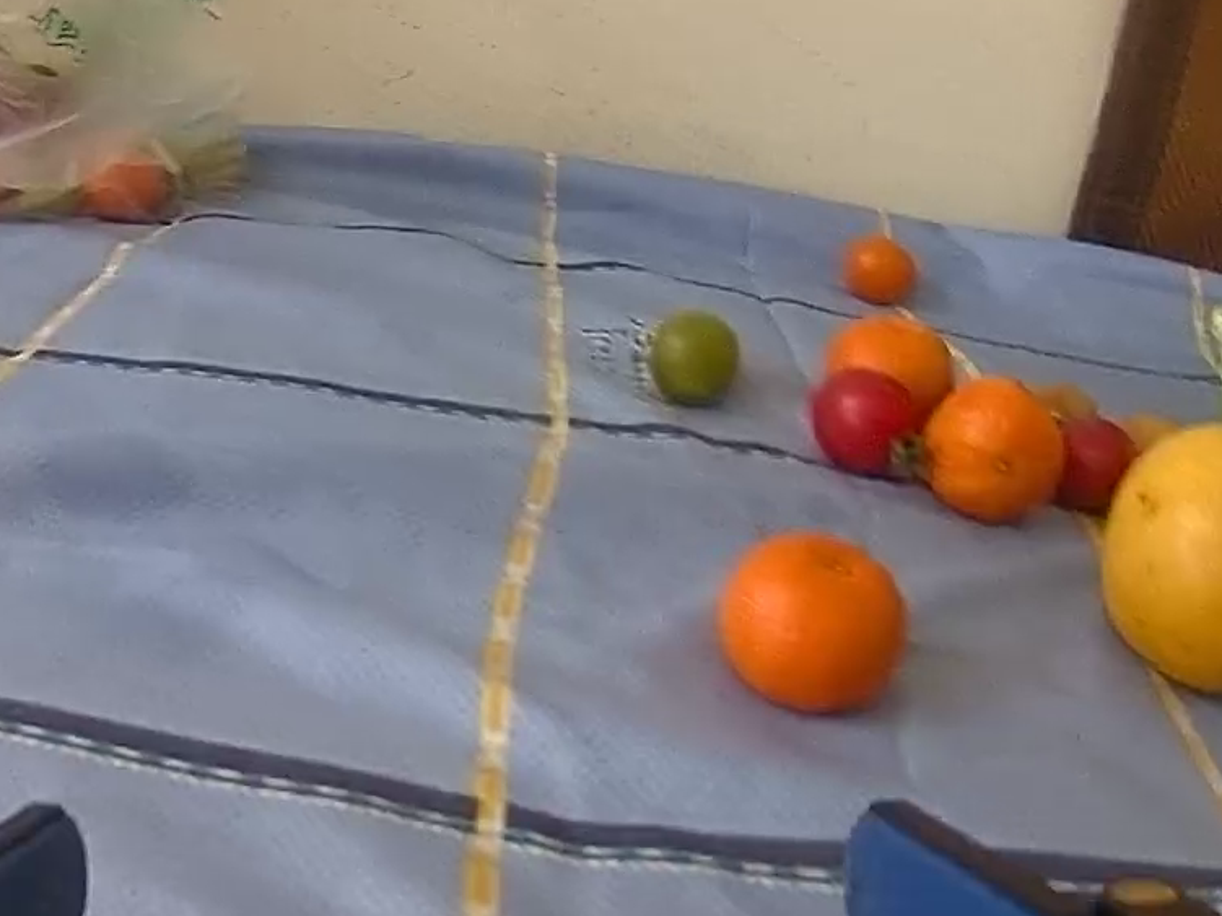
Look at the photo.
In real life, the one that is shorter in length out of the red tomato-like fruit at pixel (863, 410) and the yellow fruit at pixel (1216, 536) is the red tomato-like fruit.
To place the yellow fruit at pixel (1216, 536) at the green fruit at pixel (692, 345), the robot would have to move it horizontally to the left in the image.
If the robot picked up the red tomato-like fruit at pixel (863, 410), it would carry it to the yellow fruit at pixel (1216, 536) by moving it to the right in the frame.
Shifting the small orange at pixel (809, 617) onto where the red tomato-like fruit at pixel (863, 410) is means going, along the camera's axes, 4.3 centimetres right, 5.1 centimetres up and 9.8 centimetres forward.
